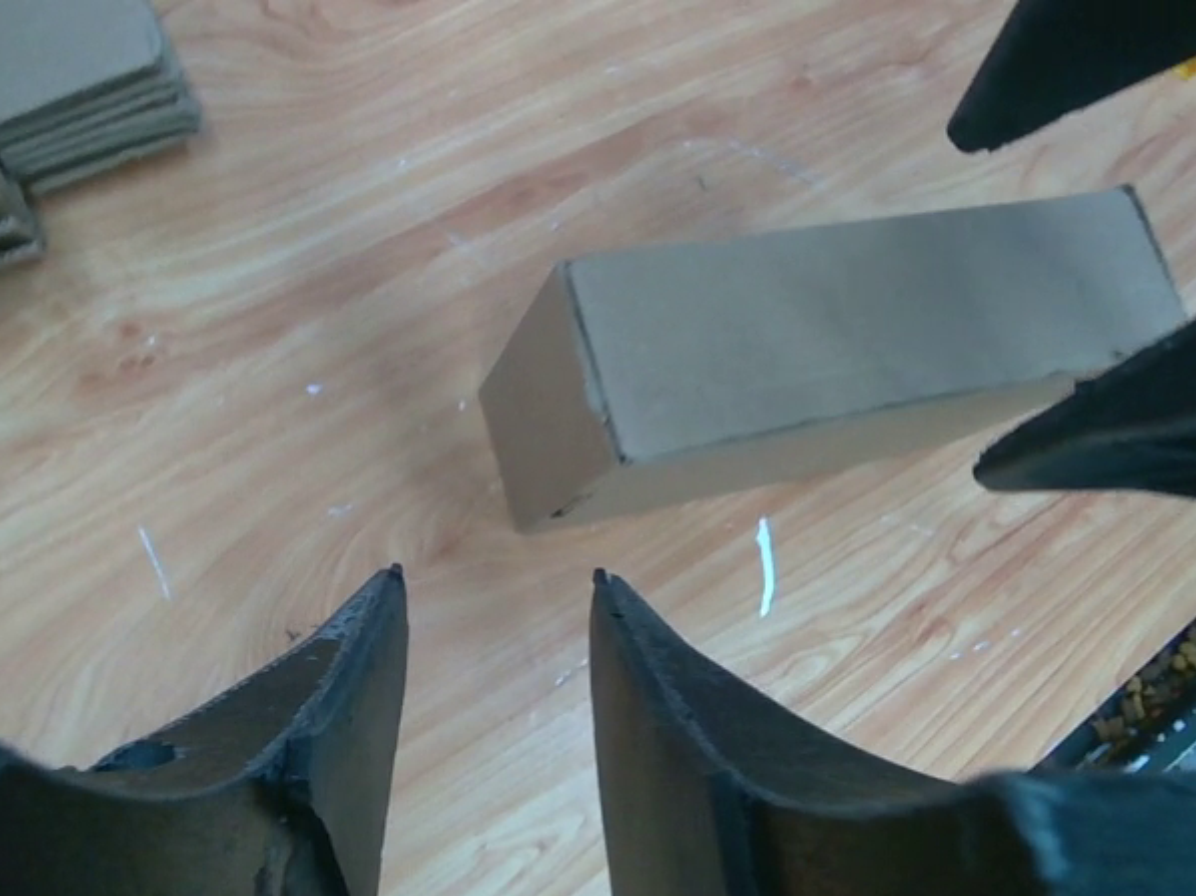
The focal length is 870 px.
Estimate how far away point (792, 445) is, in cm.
22.5
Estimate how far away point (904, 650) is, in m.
0.300
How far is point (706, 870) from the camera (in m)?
0.066
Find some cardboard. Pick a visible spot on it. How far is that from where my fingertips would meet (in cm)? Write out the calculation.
Where the fingertips would meet: pixel (498, 590), depth ≈ 14.9 cm
Cardboard: pixel (718, 369), depth ≈ 20.2 cm
Ahead = object depth - fingertip depth = 20.2 - 14.9 = 5.3 cm
Right of the fingertips ≈ 5.1 cm
Down from the fingertips ≈ -4.5 cm
Straight-line distance = √(ahead² + right² + down²) = √(5.3² + 5.1² + (-4.5)²) = 8.6 cm
